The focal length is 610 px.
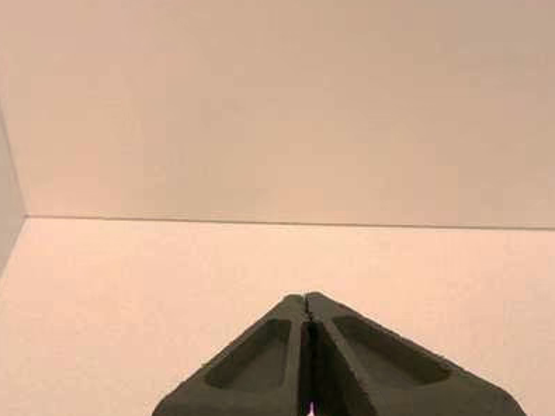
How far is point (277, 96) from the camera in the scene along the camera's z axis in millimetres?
593

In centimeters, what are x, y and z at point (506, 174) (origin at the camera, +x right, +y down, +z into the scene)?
(24.4, -3.5, 65.3)

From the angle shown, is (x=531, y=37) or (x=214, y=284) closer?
(x=531, y=37)

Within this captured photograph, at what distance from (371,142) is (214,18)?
20.1 cm

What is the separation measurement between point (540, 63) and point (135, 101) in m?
0.387

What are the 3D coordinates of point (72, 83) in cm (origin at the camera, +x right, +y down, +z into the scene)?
(-19.9, -12.1, 58.4)

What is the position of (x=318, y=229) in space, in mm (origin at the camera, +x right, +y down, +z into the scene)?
(46, 25, 691)

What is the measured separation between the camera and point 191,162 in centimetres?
64.3

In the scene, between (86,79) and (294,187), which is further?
(294,187)

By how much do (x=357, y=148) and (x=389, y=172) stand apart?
0.157 feet

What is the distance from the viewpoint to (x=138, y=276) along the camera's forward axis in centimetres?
63.4

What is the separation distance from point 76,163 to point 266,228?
0.218 meters

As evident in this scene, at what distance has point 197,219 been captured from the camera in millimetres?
692

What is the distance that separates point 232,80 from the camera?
0.583 metres

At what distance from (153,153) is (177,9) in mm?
160

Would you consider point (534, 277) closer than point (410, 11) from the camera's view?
No

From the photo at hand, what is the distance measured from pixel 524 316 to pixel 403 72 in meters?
0.269

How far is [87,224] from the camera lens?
691mm

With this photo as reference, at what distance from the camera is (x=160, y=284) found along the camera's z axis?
24.72 inches

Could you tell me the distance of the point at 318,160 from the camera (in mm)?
642

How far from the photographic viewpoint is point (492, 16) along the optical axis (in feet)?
1.779
